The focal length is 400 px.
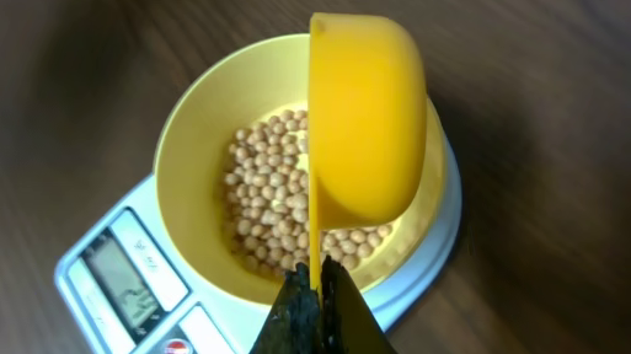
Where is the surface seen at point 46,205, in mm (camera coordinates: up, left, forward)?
(-20, 182, 265)

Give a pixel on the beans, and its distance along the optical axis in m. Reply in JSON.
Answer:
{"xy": [267, 187], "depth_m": 0.193}

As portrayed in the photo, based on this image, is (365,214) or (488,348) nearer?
(365,214)

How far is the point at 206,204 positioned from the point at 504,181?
0.543ft

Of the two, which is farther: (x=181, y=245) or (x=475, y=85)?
(x=475, y=85)

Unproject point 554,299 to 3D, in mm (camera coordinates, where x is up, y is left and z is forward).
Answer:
(-62, -120, 205)

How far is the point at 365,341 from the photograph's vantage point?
0.065 meters

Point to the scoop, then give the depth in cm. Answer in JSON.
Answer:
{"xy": [365, 125], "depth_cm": 9.6}

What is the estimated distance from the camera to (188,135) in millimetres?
181

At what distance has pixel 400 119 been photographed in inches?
3.83

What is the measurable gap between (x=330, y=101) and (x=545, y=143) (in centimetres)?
19.0

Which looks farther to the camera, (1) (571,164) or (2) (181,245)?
(1) (571,164)

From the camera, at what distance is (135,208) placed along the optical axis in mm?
232

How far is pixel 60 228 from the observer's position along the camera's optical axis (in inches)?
10.13

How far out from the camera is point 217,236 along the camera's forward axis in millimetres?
183

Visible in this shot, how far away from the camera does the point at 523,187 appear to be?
0.745 ft

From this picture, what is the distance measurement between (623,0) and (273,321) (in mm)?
318

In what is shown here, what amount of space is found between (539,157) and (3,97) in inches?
15.28

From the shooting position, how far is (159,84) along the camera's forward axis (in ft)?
0.947
